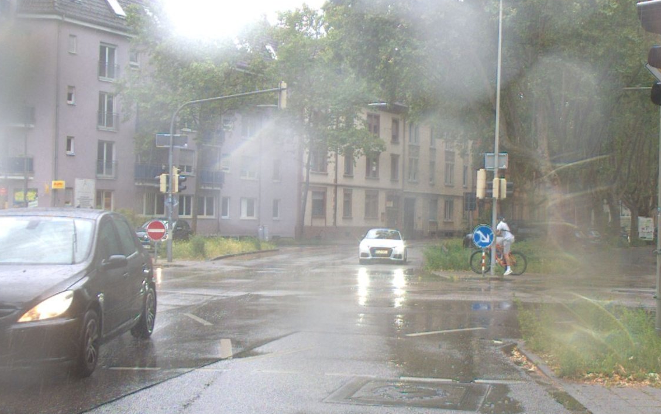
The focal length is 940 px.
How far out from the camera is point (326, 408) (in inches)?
295

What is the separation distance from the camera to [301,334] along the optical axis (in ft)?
39.6

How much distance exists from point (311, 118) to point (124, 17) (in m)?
14.9

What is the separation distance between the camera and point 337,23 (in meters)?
34.7

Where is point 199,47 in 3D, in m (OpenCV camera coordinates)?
(-7.52, -8.78, 55.02)

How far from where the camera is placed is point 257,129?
6901cm

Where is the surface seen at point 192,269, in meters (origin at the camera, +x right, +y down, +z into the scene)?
(-4.38, 1.89, 30.16)

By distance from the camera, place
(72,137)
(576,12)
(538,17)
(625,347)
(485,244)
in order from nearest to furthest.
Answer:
(625,347) → (485,244) → (576,12) → (538,17) → (72,137)

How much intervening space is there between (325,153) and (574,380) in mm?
54489

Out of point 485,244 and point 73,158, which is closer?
point 485,244

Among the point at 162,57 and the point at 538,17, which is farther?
the point at 162,57

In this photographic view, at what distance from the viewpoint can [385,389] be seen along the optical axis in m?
8.32

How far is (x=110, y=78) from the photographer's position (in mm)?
57326

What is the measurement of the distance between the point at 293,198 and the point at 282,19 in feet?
44.3

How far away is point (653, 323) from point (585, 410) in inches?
173

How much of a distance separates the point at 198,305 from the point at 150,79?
32215 millimetres

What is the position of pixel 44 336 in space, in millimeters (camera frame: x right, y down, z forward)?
(-2547, 1098, 8531)

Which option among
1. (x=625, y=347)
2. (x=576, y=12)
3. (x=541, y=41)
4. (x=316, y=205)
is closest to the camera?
(x=625, y=347)

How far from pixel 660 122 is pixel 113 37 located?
53.2 m

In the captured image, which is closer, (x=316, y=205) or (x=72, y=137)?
(x=72, y=137)

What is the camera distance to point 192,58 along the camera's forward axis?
56.7 metres

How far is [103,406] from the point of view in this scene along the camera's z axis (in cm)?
745

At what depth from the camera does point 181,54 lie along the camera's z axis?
5410cm
